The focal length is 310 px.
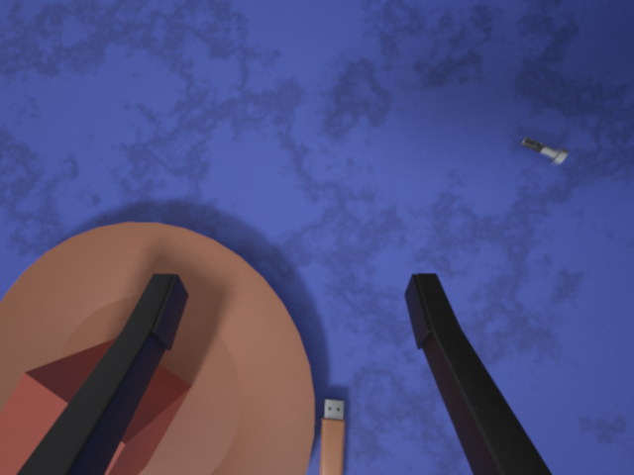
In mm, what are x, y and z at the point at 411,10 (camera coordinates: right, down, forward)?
(65, -155, 209)

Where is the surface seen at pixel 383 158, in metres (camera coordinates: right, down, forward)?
(0.045, -0.053, 0.206)

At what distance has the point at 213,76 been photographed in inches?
8.69

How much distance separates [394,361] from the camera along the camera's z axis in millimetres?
199

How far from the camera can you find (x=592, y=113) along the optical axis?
195mm

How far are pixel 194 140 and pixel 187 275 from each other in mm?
97

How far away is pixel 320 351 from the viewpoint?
20.4 cm

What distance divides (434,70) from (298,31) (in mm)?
98

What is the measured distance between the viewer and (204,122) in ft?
0.72

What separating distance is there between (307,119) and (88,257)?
0.18 meters

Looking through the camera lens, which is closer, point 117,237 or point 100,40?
point 117,237

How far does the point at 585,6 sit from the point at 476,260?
0.18 metres

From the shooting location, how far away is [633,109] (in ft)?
0.63

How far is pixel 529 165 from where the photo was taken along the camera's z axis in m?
0.20

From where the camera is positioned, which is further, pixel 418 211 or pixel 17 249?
pixel 17 249

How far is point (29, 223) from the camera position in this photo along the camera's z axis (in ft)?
0.75

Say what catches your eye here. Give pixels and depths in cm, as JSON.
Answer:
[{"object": "block", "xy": [57, 389], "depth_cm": 15.3}, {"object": "plate", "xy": [211, 351], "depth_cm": 20.7}, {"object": "bolt", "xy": [546, 150], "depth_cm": 18.8}, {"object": "plug", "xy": [332, 437], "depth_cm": 19.4}]
